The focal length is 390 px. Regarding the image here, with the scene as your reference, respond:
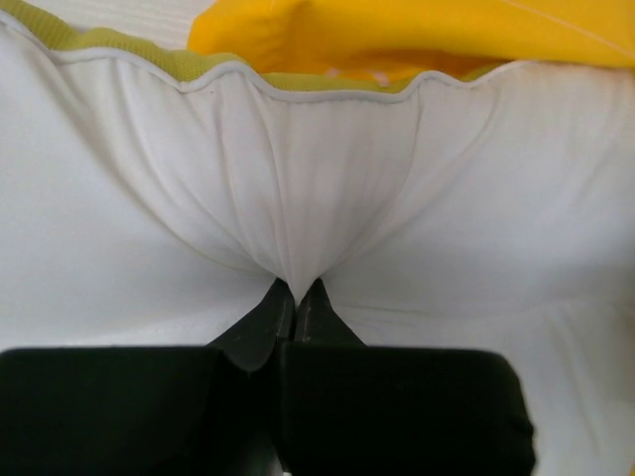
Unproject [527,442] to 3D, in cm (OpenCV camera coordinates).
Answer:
(1.6, 1.6, 3.0)

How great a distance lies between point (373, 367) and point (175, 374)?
17 mm

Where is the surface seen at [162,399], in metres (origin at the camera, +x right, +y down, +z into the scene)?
(-0.013, 0.013, 0.032)

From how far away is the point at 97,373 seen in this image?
0.108 ft

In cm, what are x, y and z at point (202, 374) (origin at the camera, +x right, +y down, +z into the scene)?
(-1.1, 1.3, 3.7)

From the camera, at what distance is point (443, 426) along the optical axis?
0.100ft

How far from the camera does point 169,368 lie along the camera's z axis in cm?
3.3

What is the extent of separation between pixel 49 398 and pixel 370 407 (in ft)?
0.09

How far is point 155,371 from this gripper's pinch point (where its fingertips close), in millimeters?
117

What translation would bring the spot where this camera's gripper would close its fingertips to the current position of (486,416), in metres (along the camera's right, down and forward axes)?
(0.020, -0.003, -0.118)

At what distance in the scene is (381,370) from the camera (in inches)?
1.31

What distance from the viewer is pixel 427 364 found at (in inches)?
1.33

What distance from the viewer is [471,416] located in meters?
0.03

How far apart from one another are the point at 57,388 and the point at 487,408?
0.117 feet

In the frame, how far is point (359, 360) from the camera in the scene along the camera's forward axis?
3.4 cm

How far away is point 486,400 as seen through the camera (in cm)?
3.2

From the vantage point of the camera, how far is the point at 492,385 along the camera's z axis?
0.107ft
